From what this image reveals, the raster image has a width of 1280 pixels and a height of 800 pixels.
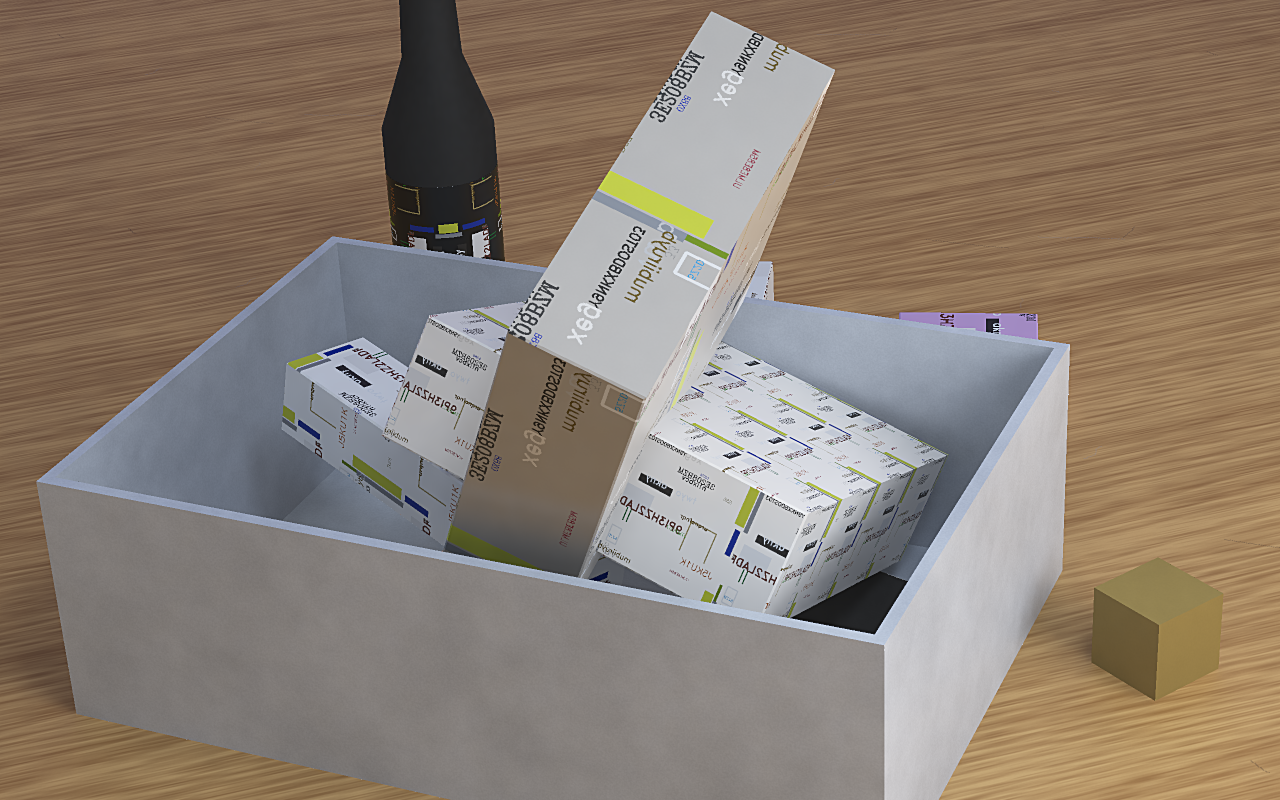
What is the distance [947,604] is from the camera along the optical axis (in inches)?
43.10

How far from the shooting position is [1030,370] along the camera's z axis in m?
1.23

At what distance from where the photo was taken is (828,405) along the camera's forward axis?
4.121 feet

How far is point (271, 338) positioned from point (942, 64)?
69.8cm

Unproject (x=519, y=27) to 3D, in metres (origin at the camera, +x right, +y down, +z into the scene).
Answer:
(-0.087, -0.269, 1.961)

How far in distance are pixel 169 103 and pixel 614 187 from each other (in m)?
0.87

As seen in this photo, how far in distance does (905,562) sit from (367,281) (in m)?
0.30

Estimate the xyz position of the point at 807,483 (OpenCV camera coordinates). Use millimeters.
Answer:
(69, 34, 1112)

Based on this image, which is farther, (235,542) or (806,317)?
(806,317)

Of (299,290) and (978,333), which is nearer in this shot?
(978,333)

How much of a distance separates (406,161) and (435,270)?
0.341 ft

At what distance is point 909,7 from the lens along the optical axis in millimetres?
1961

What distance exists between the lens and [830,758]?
105.3 cm

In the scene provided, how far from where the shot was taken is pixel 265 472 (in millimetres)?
1327

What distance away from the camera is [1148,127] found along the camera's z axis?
1.75 meters

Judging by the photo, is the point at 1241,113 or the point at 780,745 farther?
the point at 1241,113

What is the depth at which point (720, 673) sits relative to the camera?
3.462 ft
